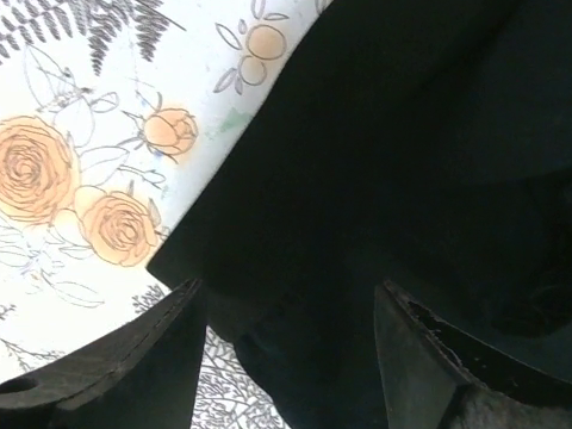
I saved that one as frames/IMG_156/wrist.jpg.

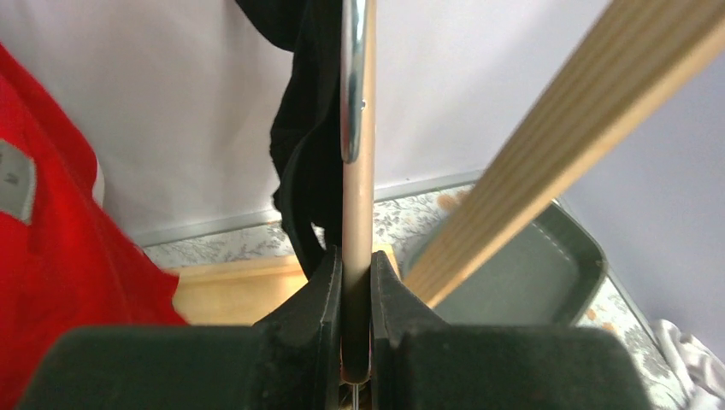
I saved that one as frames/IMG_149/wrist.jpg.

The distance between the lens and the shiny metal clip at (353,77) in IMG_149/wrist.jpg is 10.8 cm.
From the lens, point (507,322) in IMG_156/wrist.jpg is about 15.9 cm away.
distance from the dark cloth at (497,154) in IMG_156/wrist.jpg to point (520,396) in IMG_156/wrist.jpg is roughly 9.9 cm
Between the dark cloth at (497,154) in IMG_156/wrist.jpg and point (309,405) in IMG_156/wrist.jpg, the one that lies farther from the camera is point (309,405) in IMG_156/wrist.jpg.
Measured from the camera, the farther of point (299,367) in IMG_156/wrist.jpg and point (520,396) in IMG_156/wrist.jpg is point (299,367) in IMG_156/wrist.jpg.
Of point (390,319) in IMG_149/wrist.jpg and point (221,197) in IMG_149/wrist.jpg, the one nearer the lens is point (390,319) in IMG_149/wrist.jpg.
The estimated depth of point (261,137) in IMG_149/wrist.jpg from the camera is 48.6 cm.
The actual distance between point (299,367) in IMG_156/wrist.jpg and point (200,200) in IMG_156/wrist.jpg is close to 6.7 cm.
